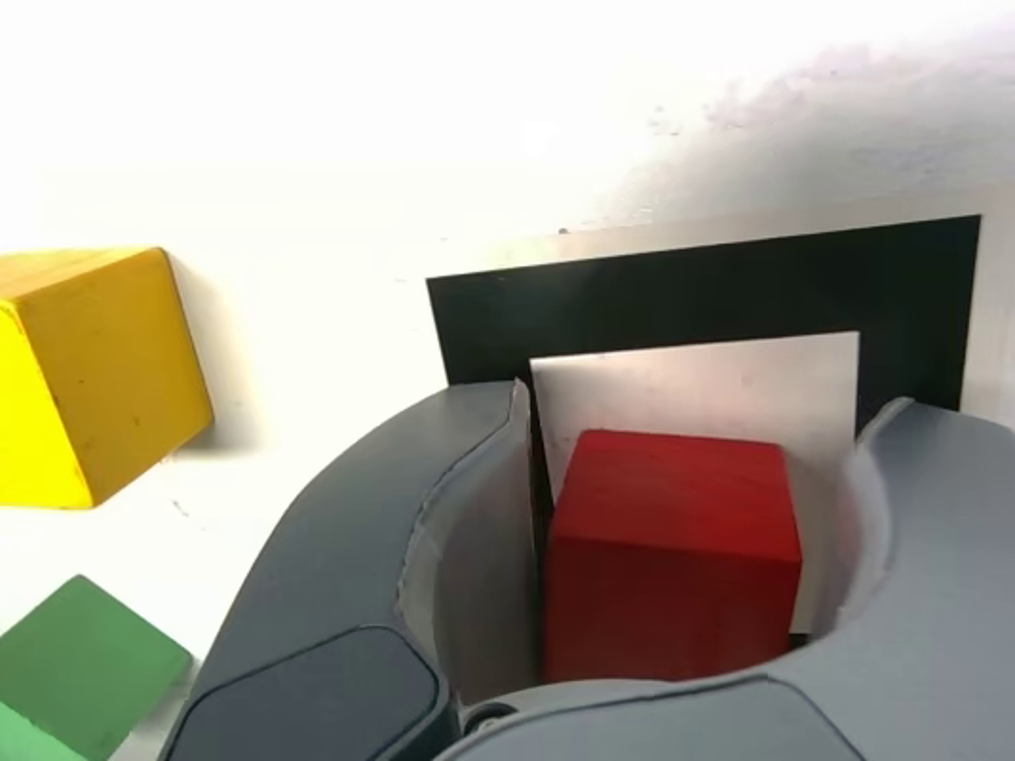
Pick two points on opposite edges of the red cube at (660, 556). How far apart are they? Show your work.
Physical span ≈ 3.9 cm
Opposite edges: (546, 556), (801, 556)
Apparent span = 801 - 546 = 255 px
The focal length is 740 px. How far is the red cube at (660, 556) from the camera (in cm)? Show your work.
Depth = focal length × physical span / apparent span = 740 × 3.9 / 255 = 11.3 cm
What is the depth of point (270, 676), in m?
0.071
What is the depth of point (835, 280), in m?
0.130
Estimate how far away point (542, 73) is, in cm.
12.4
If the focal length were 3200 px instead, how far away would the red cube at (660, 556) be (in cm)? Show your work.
Depth = focal length × physical span / apparent span = 3200 × 3.9 / 255 = 48.9 cm
